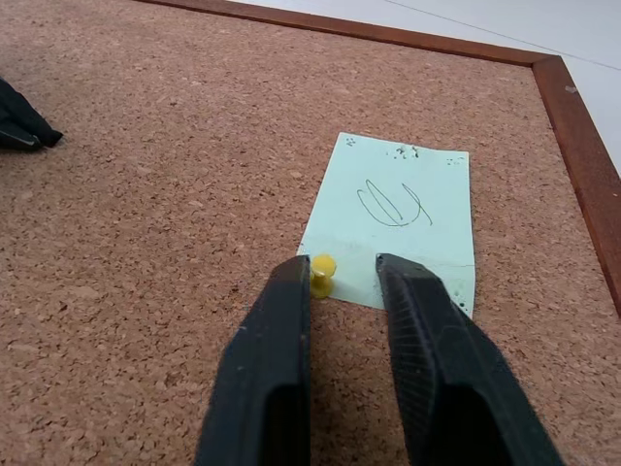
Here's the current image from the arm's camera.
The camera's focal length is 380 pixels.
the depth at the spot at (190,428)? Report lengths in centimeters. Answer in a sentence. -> Measured from the camera, the spot at (190,428) is 8.0cm away.
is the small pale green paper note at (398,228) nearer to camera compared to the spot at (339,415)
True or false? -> False
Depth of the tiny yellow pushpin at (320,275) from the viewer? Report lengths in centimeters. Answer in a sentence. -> The depth of the tiny yellow pushpin at (320,275) is 9.4cm.
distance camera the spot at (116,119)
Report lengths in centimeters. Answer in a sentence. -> The camera sees the spot at (116,119) at a depth of 14.8cm.
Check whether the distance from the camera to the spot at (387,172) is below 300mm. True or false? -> True
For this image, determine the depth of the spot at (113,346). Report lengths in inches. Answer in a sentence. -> From the lens, the spot at (113,346) is about 3.6in away.
